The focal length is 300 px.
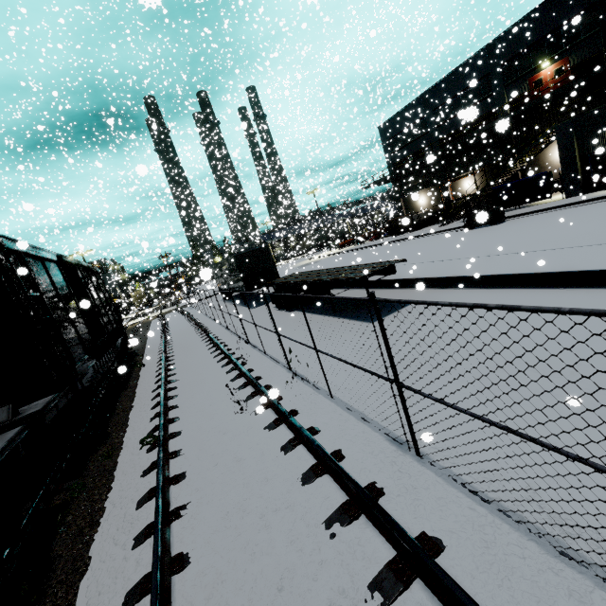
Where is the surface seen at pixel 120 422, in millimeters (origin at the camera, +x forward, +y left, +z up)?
(7875, 4737, -3113)

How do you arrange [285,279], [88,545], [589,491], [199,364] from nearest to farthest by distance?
1. [589,491]
2. [88,545]
3. [199,364]
4. [285,279]

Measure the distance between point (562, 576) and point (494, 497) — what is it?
2.52 feet

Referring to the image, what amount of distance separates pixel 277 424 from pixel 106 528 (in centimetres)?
274

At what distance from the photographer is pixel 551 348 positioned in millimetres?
5602

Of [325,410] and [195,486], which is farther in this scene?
[325,410]

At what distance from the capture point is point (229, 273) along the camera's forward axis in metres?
24.6

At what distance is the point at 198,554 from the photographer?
3254mm

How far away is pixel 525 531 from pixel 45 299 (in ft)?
32.3

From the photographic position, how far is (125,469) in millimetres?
5594

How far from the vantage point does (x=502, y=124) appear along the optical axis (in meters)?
4.09

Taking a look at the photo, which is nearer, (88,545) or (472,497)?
(472,497)

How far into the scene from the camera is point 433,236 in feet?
89.1

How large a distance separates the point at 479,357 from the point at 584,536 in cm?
395

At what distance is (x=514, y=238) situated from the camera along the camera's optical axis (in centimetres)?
1514

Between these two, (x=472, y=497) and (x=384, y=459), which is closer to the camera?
(x=472, y=497)

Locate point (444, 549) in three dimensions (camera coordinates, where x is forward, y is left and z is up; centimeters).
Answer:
(255, -119, -208)

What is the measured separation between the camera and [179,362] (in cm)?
1166

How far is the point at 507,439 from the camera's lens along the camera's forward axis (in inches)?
140

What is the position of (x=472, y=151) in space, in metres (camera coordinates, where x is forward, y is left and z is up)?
(33.53, -18.70, 16.82)

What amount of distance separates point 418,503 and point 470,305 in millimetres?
2132

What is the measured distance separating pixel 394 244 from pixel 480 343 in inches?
1016

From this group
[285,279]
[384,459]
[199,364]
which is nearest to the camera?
[384,459]
